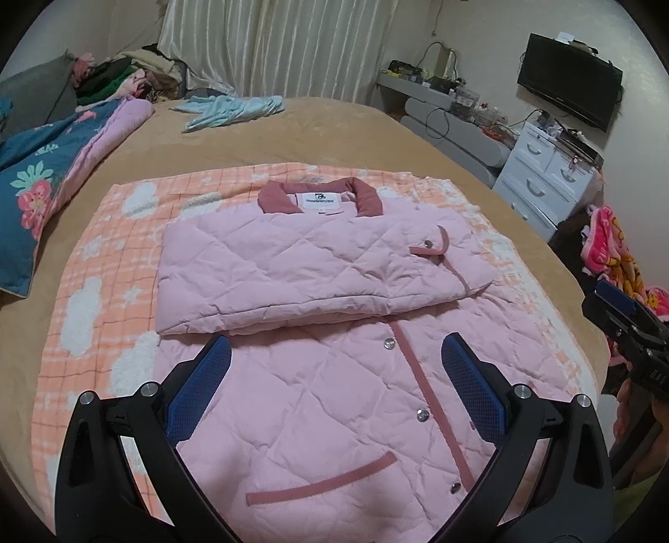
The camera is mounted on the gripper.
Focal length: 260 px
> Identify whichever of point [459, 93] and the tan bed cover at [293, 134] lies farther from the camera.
Point [459, 93] is farther.
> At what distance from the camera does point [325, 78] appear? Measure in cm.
About 212.4 cm.
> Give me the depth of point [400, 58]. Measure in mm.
2112 mm or so.
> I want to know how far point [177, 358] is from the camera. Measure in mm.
Somewhere near 225 mm.
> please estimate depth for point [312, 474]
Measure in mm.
172 mm.
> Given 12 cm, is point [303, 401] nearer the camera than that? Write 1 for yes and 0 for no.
0
